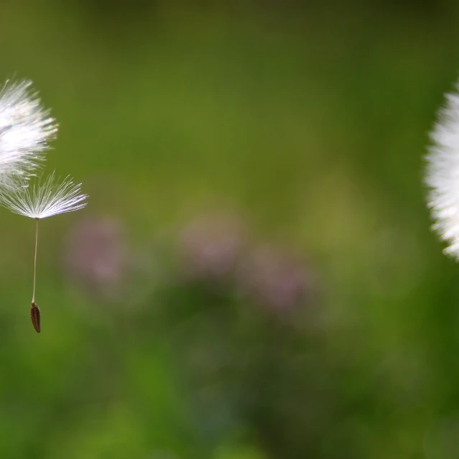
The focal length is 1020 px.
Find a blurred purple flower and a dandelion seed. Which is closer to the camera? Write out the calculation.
Blurred purple flower: at (97, 253), depth ≈ 25.3 cm
Dandelion seed: at (35, 317), depth ≈ 13.7 cm
Compare the depths: 13.7 < 25.3
Answer: dandelion seed
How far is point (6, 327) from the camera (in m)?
0.245
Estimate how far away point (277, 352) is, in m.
0.236
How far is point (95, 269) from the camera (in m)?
0.250
